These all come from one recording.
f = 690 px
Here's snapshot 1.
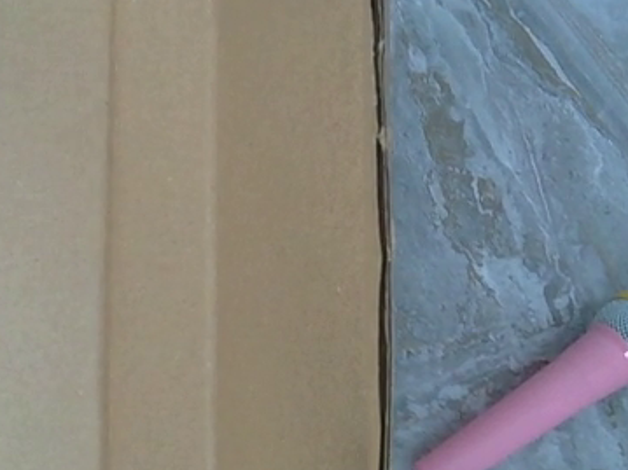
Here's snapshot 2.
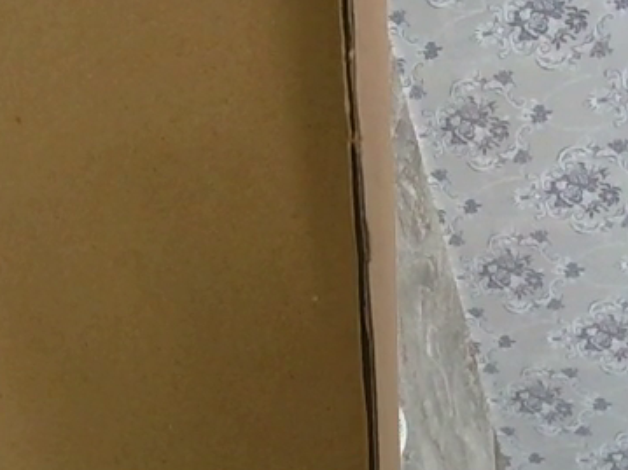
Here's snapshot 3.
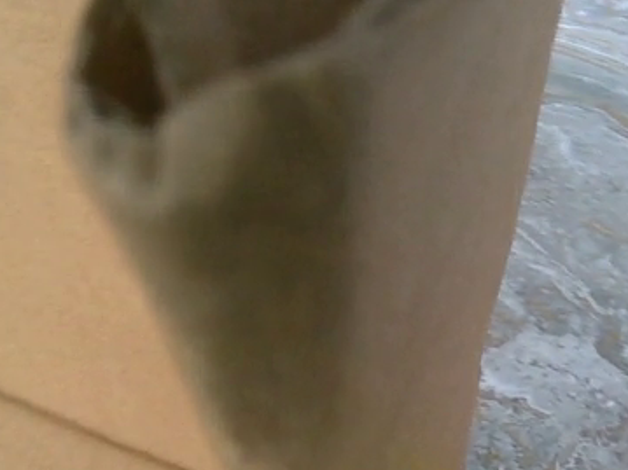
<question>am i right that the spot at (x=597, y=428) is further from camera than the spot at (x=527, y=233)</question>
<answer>no</answer>
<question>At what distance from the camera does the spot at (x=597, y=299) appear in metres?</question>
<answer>roughly 0.242 m</answer>
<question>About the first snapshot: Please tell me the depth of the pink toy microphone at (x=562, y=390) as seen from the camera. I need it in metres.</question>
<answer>roughly 0.347 m</answer>
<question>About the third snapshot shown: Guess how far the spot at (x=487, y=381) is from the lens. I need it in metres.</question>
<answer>roughly 0.228 m</answer>
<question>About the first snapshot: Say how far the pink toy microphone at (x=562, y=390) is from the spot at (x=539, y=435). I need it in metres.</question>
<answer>roughly 0.027 m</answer>
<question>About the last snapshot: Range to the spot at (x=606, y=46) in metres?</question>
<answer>roughly 0.310 m</answer>
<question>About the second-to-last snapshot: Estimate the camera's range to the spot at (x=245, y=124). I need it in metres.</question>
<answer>roughly 0.138 m</answer>
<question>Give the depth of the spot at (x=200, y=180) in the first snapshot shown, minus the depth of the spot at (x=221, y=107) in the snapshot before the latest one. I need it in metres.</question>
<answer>0.146 m</answer>
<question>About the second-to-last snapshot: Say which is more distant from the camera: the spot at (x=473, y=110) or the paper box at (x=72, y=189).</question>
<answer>the spot at (x=473, y=110)</answer>
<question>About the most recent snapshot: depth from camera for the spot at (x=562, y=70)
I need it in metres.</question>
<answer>roughly 0.304 m</answer>
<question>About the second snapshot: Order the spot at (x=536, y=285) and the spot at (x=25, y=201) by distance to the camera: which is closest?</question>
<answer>the spot at (x=25, y=201)</answer>
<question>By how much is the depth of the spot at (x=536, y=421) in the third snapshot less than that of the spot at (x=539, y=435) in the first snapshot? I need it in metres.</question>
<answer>0.128 m</answer>
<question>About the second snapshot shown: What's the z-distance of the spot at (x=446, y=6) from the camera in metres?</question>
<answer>roughly 0.454 m</answer>
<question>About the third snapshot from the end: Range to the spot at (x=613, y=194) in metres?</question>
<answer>roughly 0.422 m</answer>
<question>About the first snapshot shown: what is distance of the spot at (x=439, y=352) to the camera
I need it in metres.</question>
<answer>roughly 0.368 m</answer>
